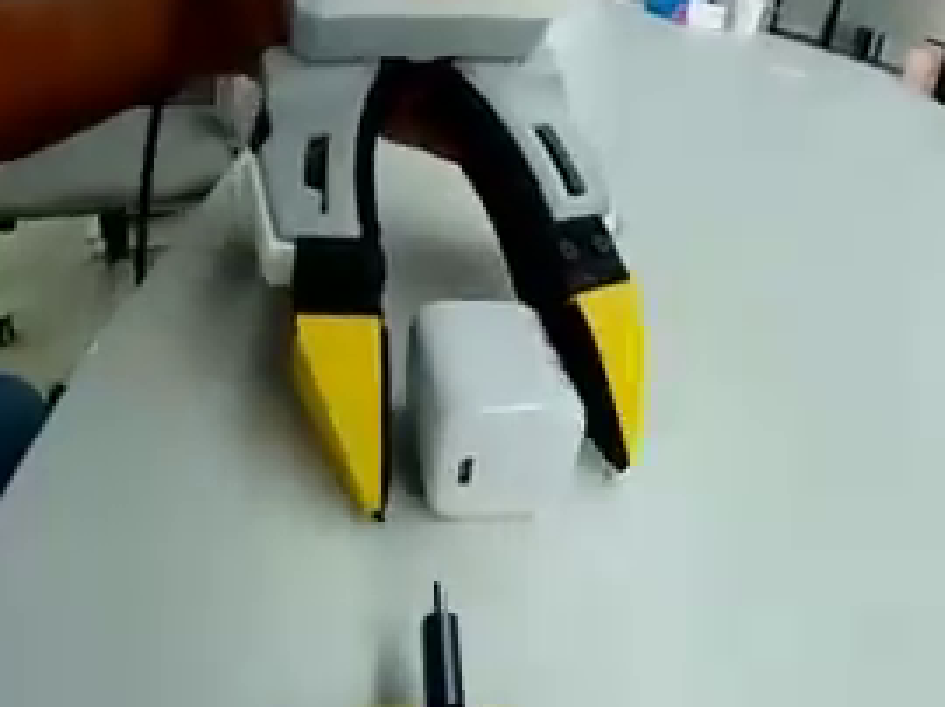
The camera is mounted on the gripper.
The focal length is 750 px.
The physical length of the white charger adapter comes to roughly 6 cm.
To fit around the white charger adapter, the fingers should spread 4 cm.
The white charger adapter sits 17 cm from the camera.
